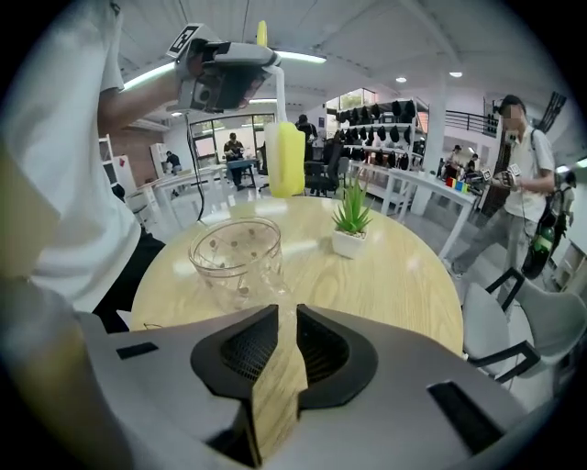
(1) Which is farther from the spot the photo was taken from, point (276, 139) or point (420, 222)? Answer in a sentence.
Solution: Comparing point (420, 222) and point (276, 139), the more distant object is point (420, 222).
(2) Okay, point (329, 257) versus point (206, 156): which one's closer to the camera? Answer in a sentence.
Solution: Measured from the camera, the closer of point (329, 257) and point (206, 156) is point (329, 257).
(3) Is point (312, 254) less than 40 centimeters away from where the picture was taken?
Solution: yes
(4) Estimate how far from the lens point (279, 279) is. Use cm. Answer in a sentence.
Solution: From the viewpoint of this photo, point (279, 279) is 19.4 centimeters away.
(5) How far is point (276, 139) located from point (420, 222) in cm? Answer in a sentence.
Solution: The distance of point (276, 139) from point (420, 222) is about 267.7 centimeters.
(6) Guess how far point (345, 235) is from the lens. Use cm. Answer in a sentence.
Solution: The distance between the lens and point (345, 235) is 20.9 centimeters.
